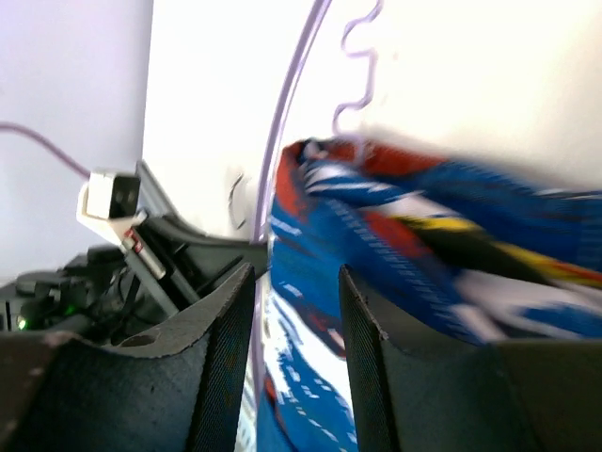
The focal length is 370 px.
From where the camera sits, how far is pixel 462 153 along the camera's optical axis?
18.8 centimetres

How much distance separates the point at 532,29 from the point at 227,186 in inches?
12.55

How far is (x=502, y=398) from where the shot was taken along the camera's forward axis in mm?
34

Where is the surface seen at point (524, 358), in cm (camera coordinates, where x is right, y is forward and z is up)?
(2.0, 3.3, -1.2)

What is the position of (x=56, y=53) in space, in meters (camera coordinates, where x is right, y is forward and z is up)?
(-0.405, 0.601, 0.284)

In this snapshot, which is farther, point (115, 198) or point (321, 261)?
point (115, 198)

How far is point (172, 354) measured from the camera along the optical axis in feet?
0.204

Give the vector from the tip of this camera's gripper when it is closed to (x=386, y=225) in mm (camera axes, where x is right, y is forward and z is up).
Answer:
(40, 13, 18)

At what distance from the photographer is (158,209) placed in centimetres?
63.3

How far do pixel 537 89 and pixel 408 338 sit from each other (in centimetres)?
13.9

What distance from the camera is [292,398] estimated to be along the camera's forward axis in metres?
0.218

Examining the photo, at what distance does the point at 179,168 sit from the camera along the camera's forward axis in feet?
1.784

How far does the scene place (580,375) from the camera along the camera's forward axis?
32 millimetres

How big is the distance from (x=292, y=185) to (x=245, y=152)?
6.89 inches

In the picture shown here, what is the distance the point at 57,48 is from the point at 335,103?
58.0cm

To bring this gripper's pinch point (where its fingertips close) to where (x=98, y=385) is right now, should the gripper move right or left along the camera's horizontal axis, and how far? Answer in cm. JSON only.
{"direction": "left", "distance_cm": 2.1}

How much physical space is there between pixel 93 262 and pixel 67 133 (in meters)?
0.364

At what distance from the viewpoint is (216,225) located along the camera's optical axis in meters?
0.445

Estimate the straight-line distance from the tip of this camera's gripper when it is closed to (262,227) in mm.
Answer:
208

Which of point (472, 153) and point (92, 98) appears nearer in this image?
point (472, 153)

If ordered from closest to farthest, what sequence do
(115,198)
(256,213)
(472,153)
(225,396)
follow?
(225,396)
(472,153)
(115,198)
(256,213)

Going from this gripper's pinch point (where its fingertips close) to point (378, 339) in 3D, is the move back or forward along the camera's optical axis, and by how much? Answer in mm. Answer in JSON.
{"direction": "back", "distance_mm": 71}

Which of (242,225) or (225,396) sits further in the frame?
(242,225)

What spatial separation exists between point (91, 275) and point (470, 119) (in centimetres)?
36.5

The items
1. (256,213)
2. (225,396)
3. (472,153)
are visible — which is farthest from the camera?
(256,213)

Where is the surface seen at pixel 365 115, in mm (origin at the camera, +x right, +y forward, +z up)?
(41, 239, 72)

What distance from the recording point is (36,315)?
310 millimetres
